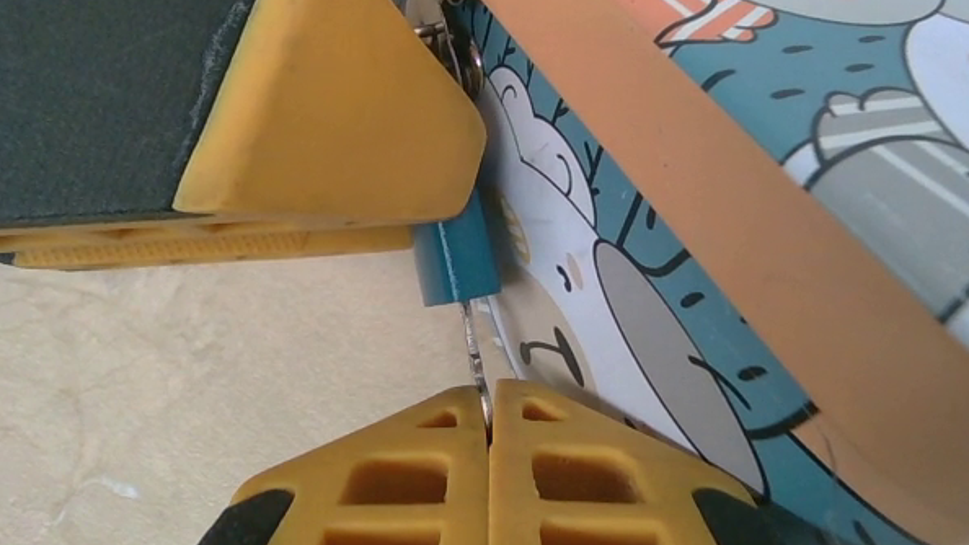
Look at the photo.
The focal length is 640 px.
**Question:** Could you work out how far sideways the hand needs to shift to line up with the box at (733,15)? Give it in mm. No need to be exact. Return JSON. Count right as positive.
**Answer:** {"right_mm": 22}

**Question:** The box at (733,15) relative to the end effector axis, up/down, as seen from the wrist camera? Give it in mm. No need to be exact. Return JSON. Use signs: + is down.
**Answer:** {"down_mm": -60}

**Question:** At what distance from the camera does the box at (733,15) appear? Give it in mm. No need to be exact. Return JSON.
**Answer:** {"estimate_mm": 60}

